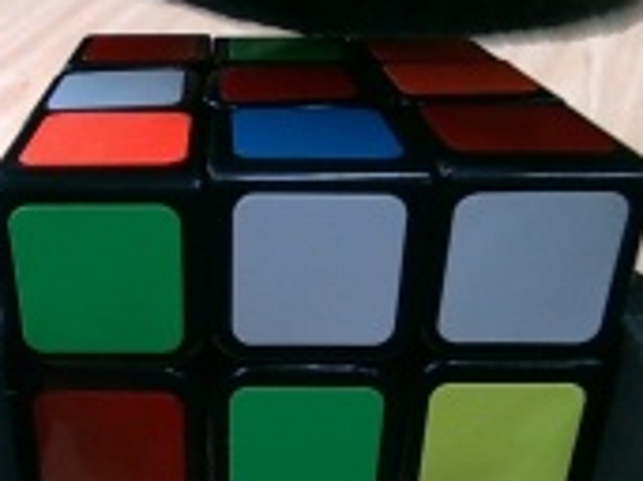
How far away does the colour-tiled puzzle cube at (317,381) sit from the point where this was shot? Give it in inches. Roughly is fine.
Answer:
3
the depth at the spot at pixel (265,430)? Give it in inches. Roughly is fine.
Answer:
3
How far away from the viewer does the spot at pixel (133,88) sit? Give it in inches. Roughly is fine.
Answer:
4
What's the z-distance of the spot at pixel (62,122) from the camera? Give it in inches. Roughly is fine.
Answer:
3
